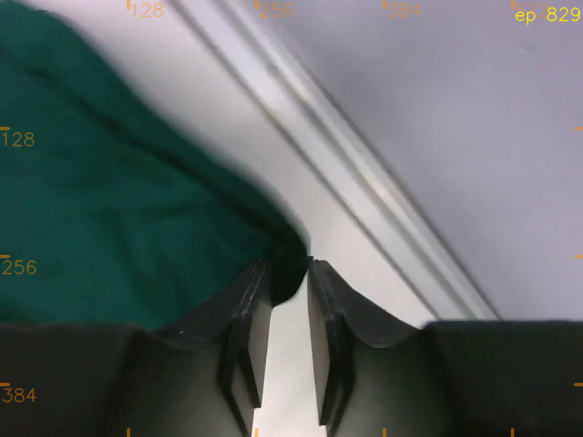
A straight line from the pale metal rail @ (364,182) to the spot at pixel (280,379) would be 18.1 cm long.
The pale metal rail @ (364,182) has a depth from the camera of 31.1 cm.
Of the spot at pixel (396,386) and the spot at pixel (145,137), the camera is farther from the spot at pixel (145,137).
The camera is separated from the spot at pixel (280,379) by 29.8 cm.
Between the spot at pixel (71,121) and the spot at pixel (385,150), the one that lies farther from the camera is the spot at pixel (385,150).
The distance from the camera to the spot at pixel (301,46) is 29.6 cm.
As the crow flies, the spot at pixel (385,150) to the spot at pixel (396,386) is 29.7 cm.
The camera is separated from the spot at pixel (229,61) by 27.8 cm.
